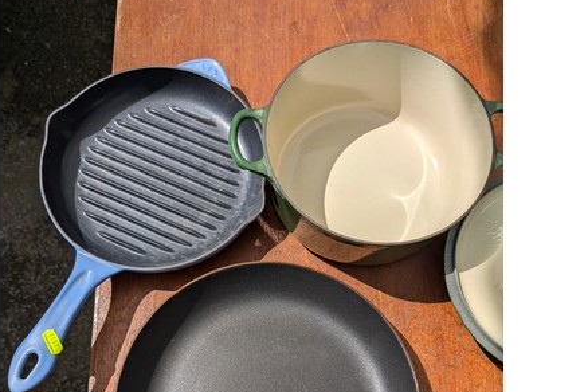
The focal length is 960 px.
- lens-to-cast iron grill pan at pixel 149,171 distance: 93 cm
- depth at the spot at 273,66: 95 cm
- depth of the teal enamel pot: 91 cm
